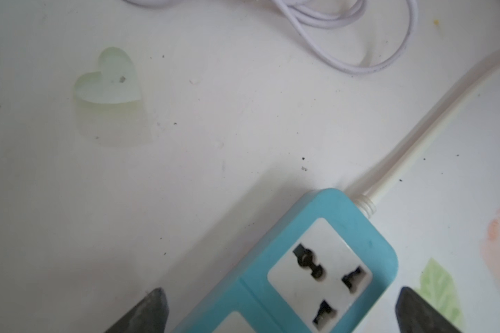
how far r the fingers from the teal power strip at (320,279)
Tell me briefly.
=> From the fingertips, the distance to the teal power strip at (320,279) comes to 0.018 m.
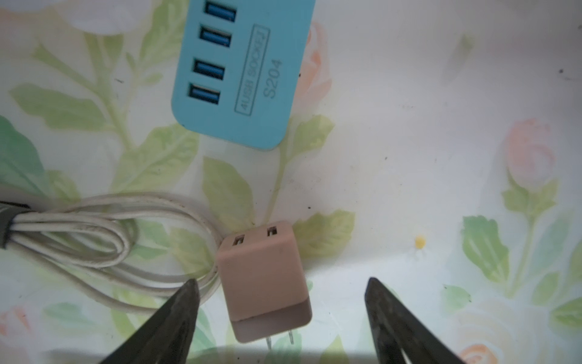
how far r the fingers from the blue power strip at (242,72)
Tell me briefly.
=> From the fingertips, the distance to the blue power strip at (242,72) comes to 0.093 m.
